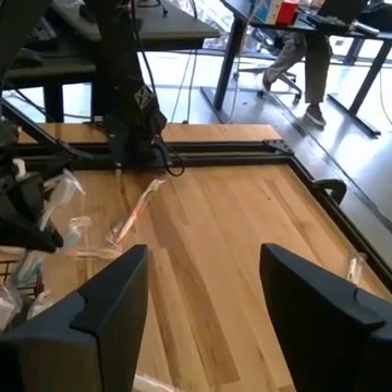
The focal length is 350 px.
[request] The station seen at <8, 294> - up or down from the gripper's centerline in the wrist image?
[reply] down
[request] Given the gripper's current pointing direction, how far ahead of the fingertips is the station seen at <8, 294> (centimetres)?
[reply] 15.5
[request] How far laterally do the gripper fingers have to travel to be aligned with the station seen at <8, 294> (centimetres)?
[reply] left by 15.6
